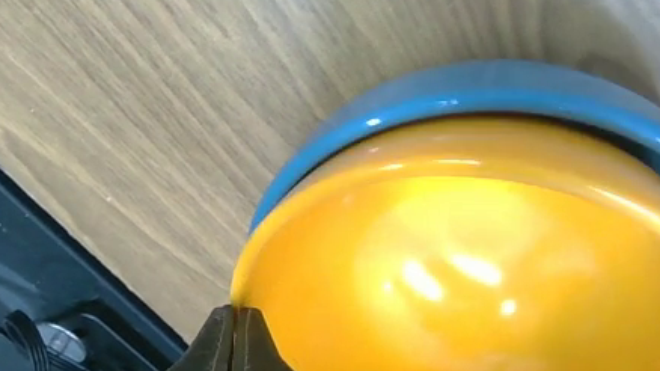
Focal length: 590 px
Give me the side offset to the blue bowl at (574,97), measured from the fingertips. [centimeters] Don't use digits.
Right: six centimetres.
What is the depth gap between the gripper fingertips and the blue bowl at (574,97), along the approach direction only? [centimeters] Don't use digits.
One centimetre.
